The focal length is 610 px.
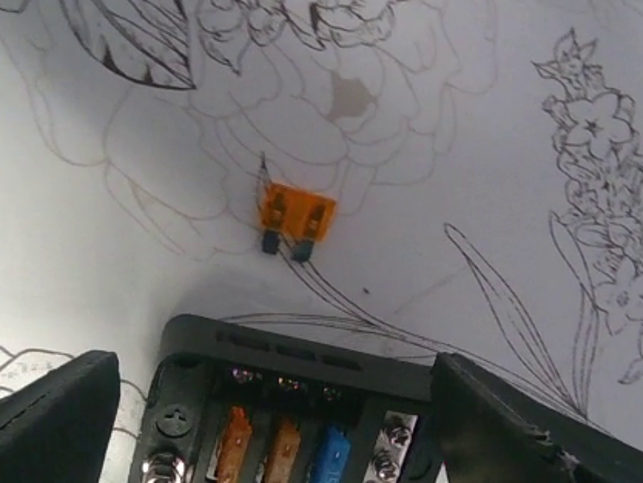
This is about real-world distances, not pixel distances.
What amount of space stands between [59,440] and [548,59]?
156 mm

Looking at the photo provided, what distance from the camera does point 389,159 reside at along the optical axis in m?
0.170

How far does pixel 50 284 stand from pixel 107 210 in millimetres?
25

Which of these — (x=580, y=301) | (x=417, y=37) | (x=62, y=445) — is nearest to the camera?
(x=62, y=445)

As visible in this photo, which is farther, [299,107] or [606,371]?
[606,371]

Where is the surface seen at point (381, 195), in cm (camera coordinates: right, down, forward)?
(1.6, -1.3, 17.2)

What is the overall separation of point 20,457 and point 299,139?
10.5cm

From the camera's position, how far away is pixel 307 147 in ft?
0.542

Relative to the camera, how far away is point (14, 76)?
5.81 inches

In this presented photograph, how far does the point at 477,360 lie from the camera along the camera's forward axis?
187 mm

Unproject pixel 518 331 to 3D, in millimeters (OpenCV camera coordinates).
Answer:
(60, 28, 188)

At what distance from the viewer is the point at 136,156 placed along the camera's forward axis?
0.157 meters

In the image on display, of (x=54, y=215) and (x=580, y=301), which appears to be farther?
(x=580, y=301)

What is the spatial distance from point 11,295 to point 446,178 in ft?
0.404

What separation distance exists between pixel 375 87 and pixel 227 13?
0.043 meters

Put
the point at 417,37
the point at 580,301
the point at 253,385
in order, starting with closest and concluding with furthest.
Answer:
1. the point at 253,385
2. the point at 417,37
3. the point at 580,301

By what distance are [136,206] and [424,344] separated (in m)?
0.093

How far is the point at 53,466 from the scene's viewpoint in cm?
10.0

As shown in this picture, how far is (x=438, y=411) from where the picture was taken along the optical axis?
0.143m

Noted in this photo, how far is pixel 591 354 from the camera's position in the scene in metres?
0.195

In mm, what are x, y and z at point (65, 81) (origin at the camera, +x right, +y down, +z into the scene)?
(-64, -40, 150)

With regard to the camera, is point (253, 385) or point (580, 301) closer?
point (253, 385)

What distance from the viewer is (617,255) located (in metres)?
0.190
